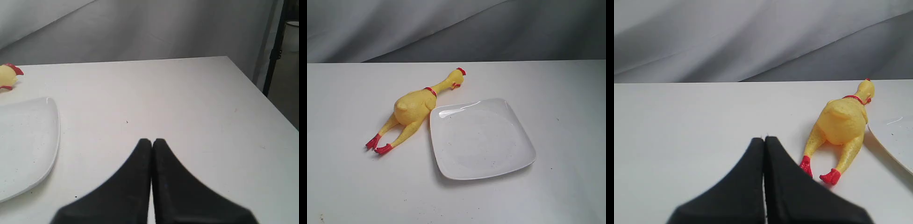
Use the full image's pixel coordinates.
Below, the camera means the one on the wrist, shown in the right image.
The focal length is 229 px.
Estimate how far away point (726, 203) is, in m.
0.059
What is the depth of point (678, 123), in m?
0.465
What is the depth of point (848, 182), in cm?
34.4
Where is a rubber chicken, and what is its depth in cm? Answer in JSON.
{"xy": [841, 125], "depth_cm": 35.8}
